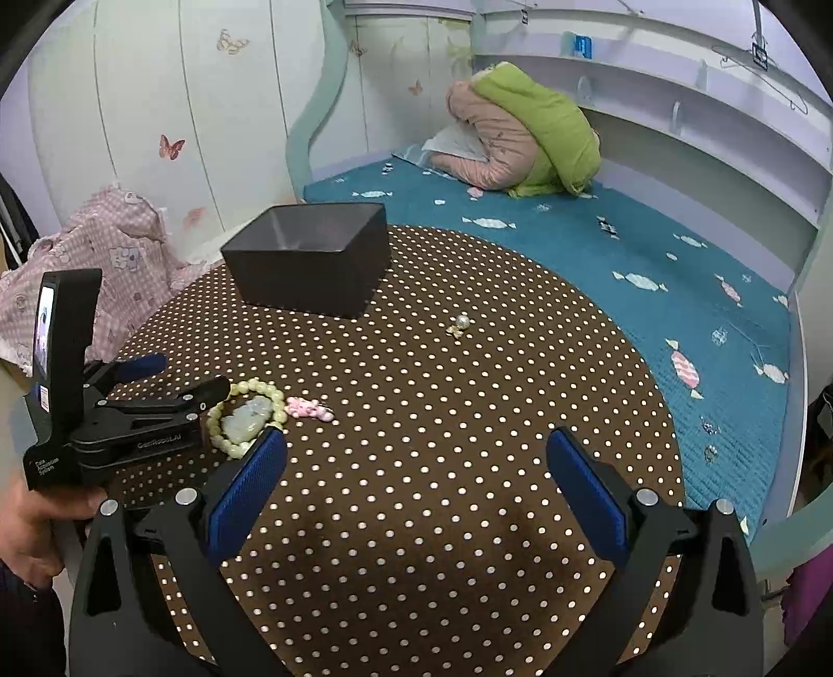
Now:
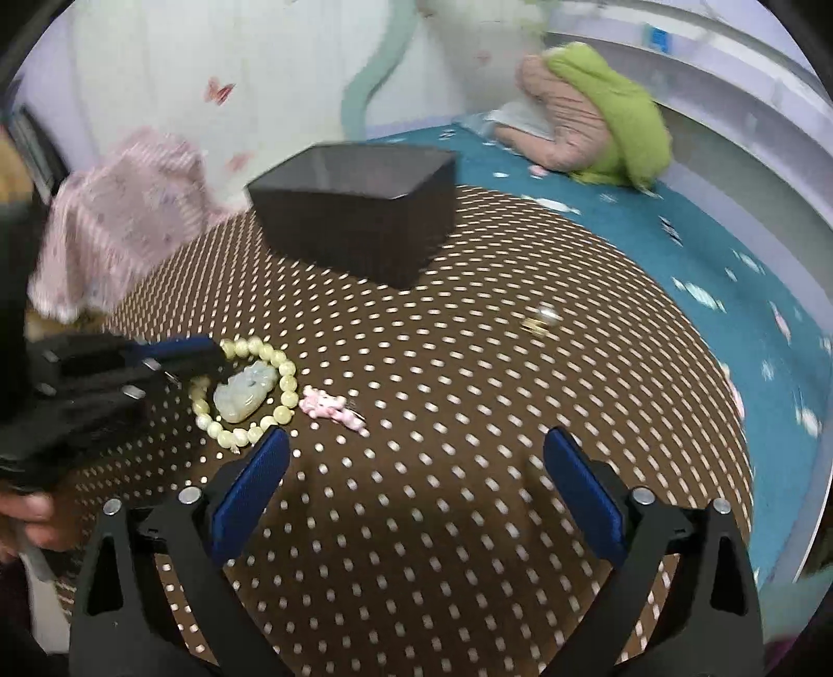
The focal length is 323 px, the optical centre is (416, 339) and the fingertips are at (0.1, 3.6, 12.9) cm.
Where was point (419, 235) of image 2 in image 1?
[360, 275]
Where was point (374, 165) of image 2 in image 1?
[320, 222]
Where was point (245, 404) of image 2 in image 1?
[249, 430]
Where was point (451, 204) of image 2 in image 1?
[385, 245]
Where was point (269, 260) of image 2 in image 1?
[245, 308]
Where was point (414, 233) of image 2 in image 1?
[355, 274]
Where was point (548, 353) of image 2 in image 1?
[468, 349]
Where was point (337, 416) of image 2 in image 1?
[313, 413]
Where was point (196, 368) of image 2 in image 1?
[212, 397]
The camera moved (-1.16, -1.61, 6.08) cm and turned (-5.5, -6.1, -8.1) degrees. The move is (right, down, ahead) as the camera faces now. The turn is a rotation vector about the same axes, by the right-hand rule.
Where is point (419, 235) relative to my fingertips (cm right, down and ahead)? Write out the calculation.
In image 1: (360, 275)
Lens distortion: too large to triangulate
Depth: about 19.0 cm
Right of the camera: about 0.2 cm
Down from the camera: about -6.3 cm
Offset = (right, down, depth) - fingertips = (0.2, -6.3, 19.0) - (0.1, 3.6, 12.9) = (0.1, -9.9, 6.1) cm
Between the fingers? no
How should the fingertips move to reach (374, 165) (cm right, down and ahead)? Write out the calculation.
In image 1: (320, 222)
Lens distortion: too large to triangulate
Depth: about 20.1 cm
Right of the camera: about -2.9 cm
Down from the camera: about -12.2 cm
Offset = (right, down, depth) - fingertips = (-2.9, -12.2, 20.1) - (0.1, 3.6, 12.9) = (-3.0, -15.8, 7.2) cm
Between the fingers? no
